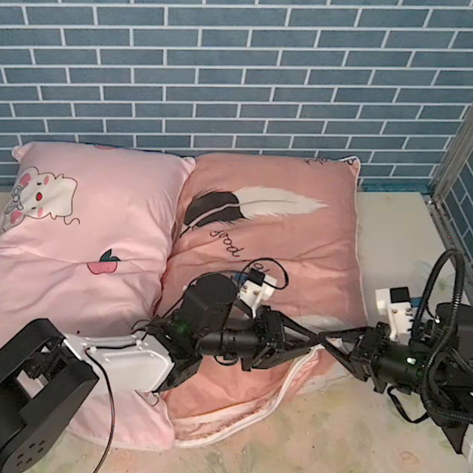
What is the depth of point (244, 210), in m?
1.087
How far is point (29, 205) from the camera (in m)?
1.037
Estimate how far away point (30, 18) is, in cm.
96.1
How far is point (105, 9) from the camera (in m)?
0.948
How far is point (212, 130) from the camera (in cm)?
115.3
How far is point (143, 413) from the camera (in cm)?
82.0
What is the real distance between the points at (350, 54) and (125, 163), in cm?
48.7
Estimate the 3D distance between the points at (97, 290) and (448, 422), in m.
0.545
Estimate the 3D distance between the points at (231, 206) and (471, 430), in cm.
60.4
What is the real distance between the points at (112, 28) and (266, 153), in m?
0.437
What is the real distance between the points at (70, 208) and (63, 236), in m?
0.065
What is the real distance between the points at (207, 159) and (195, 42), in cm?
26.5
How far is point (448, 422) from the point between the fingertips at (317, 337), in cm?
22.8
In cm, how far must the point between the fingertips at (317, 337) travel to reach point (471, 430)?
25.8
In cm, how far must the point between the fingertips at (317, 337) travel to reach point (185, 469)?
29.2
